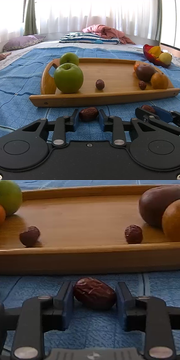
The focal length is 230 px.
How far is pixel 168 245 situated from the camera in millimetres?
189

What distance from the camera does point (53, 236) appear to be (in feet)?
0.878

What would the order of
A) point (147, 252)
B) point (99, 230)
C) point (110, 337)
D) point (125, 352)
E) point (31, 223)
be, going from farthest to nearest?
point (31, 223), point (99, 230), point (147, 252), point (110, 337), point (125, 352)

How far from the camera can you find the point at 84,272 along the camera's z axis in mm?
203

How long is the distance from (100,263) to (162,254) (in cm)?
5.4

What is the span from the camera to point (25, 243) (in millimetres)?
239

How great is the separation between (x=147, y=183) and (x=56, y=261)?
1.291 ft

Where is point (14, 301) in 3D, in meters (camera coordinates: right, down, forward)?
(-0.059, 0.026, 0.175)

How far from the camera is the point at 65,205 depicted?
36.8cm

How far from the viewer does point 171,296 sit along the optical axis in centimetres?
17.0

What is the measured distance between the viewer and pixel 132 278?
7.75 inches

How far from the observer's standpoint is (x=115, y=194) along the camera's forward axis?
0.401m

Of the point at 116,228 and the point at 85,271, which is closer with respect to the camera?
the point at 85,271

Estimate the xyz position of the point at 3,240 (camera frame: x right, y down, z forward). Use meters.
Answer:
(-0.106, -0.034, 0.268)

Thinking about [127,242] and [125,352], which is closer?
[125,352]

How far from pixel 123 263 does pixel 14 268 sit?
0.098 m

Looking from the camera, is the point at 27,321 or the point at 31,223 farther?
the point at 31,223

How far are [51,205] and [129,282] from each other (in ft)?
0.774

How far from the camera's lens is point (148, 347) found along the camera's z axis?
6.4cm

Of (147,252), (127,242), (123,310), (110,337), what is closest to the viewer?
(123,310)

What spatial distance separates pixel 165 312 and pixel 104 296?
0.059 metres

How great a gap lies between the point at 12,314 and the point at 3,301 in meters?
0.091

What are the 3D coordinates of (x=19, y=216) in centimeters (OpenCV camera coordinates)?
(-10.8, -7.8, 33.3)
